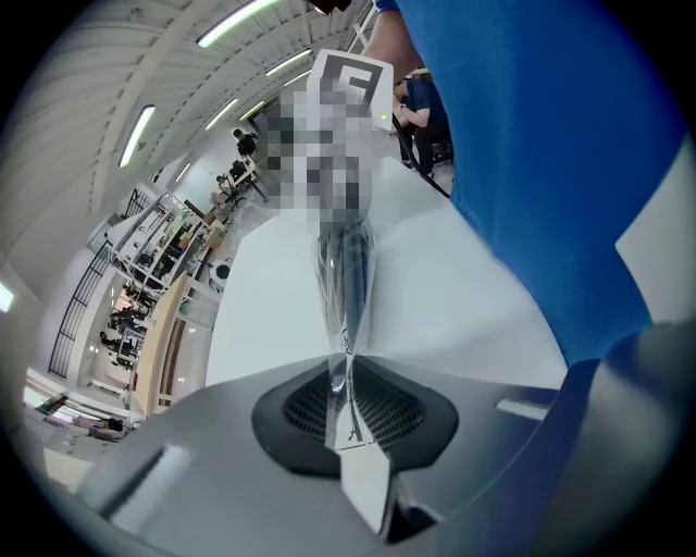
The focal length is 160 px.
| depth to the spot at pixel [251, 214] (inches) | 126.3 |
| the spot at pixel [236, 283] ↔ the spot at pixel [277, 313] distance (inches) | 9.0 |
| the spot at pixel [277, 313] range from camera (inches) | 11.5 |
| nearer the camera, the spot at pixel [434, 348] or the spot at pixel [452, 218] | spot at pixel [434, 348] |
